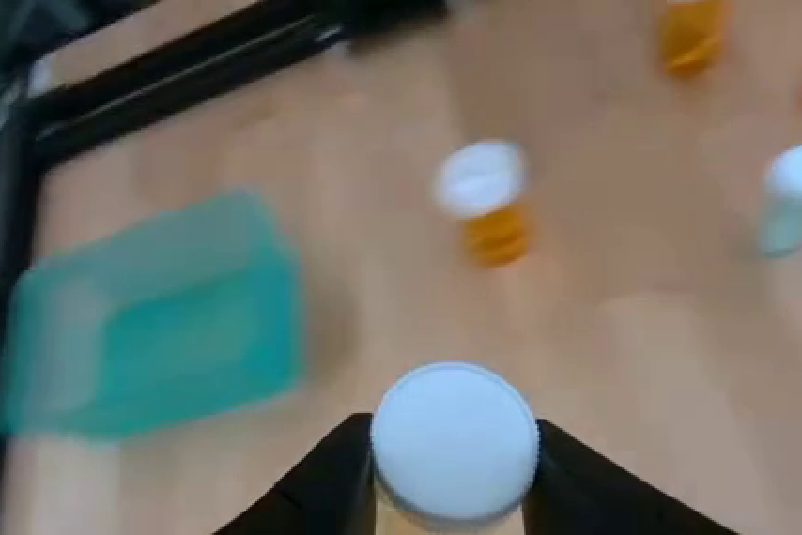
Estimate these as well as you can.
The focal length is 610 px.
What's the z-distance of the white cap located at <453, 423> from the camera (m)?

approximately 0.092 m

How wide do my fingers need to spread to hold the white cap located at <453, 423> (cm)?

approximately 2.5 cm

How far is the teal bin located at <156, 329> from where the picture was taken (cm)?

approximately 44.6 cm

